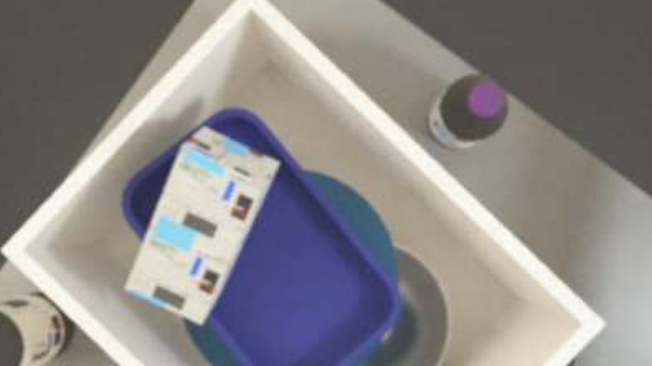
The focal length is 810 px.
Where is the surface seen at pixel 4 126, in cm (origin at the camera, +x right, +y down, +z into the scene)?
(-69.3, -12.2, 173.2)

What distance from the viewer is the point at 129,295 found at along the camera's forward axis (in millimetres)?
801

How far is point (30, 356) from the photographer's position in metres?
0.74

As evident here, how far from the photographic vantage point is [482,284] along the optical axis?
875 millimetres

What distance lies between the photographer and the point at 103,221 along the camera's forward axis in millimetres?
829

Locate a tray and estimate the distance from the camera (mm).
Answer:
(284, 272), 739 mm

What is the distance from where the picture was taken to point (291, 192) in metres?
0.75

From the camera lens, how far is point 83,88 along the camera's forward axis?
1735 mm

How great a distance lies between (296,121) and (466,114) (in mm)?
211

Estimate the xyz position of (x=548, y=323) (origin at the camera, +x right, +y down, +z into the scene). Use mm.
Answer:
(201, 128, 729)

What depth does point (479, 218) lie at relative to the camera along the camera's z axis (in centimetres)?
66.2

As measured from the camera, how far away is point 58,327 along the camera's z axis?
823 millimetres
